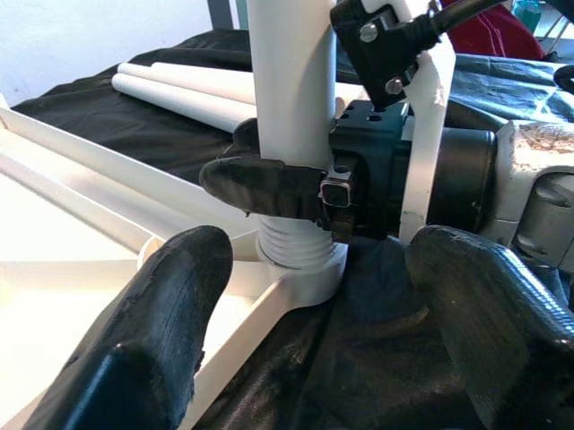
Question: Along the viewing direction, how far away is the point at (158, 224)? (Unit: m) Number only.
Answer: 0.260

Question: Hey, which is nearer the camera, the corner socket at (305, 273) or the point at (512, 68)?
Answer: corner socket at (305, 273)

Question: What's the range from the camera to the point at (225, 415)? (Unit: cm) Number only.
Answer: 15.7

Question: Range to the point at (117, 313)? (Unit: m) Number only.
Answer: 0.061

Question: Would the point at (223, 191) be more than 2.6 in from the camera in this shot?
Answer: Yes.

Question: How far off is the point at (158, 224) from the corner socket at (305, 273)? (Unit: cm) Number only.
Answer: 12.9

